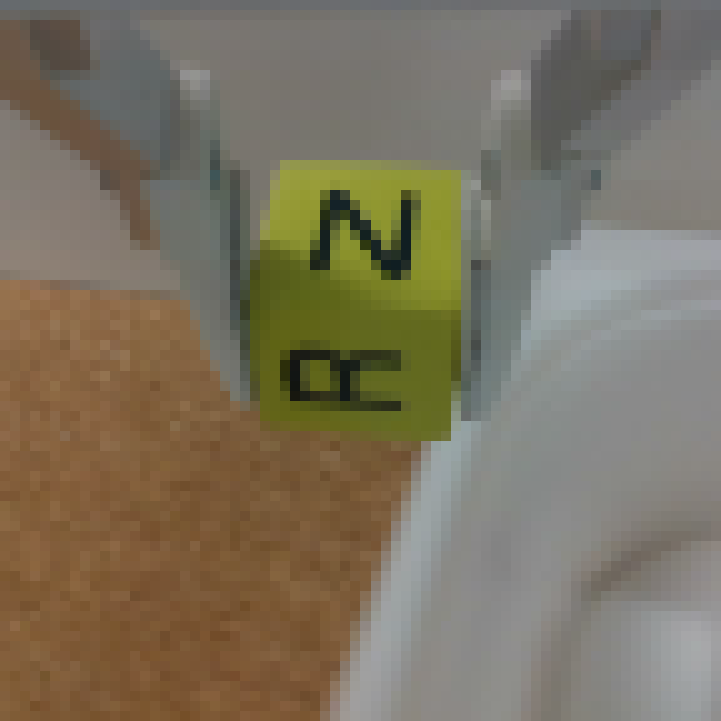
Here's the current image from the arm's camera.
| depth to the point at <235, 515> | 38.1 centimeters |
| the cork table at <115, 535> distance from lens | 38.3 centimeters |
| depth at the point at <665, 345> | 29.5 centimeters |
